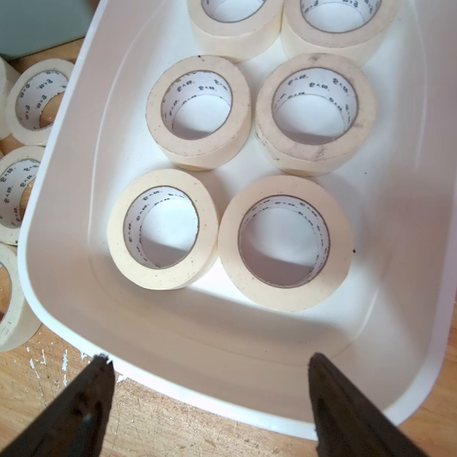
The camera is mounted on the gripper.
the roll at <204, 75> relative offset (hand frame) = 0 inches left, 4 inches up, 9 inches forward
